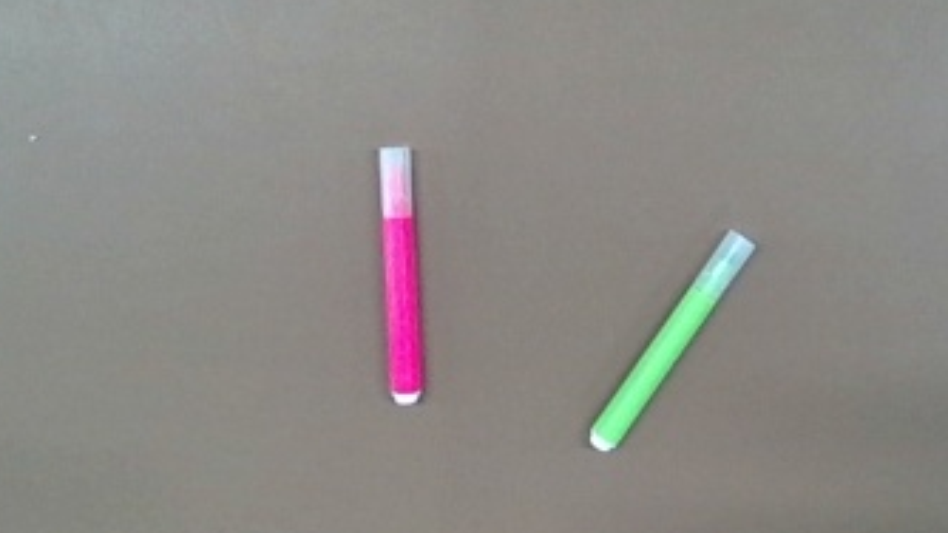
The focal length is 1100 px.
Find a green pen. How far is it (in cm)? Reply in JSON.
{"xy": [733, 253], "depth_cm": 55.9}
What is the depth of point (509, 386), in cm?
58.0
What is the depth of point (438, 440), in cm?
58.6
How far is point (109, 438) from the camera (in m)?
0.592
